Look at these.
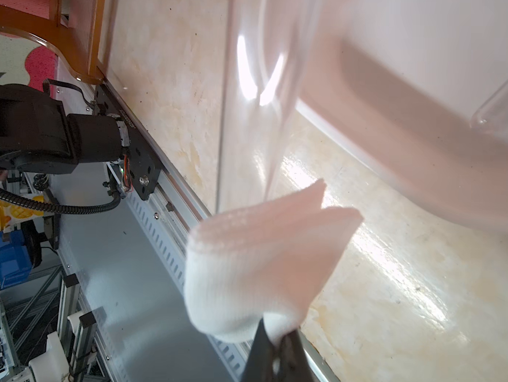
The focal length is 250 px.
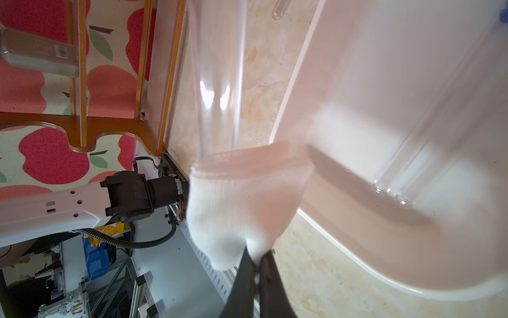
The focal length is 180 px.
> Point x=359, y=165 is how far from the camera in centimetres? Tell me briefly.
18.2 cm or so.
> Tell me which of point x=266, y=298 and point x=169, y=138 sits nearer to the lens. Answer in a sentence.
Point x=266, y=298 is nearer the lens.
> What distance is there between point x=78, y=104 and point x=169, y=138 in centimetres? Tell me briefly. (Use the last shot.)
About 18.9 cm apart.
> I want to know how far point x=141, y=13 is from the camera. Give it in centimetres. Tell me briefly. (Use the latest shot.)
Roughly 46.7 cm.
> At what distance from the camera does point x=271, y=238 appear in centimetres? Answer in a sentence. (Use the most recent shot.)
Its depth is about 8.5 cm.
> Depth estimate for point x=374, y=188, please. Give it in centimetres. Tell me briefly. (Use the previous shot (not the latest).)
Maybe 17.0 cm.
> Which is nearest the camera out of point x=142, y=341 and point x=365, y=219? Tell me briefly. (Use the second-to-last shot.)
Closer: point x=365, y=219
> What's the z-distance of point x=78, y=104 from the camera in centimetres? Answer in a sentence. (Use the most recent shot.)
Its depth is about 38.5 cm.
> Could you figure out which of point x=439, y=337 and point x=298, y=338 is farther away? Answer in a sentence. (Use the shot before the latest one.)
It would be point x=439, y=337.
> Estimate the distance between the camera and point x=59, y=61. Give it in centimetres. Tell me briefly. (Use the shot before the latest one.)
54.4 cm.
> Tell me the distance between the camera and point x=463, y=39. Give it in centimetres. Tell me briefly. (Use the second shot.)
Approximately 13.2 cm.
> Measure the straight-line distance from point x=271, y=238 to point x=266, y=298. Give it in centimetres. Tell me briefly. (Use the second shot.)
approx 2.5 cm
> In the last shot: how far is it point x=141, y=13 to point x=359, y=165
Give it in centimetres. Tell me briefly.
Estimated: 61.0 cm.
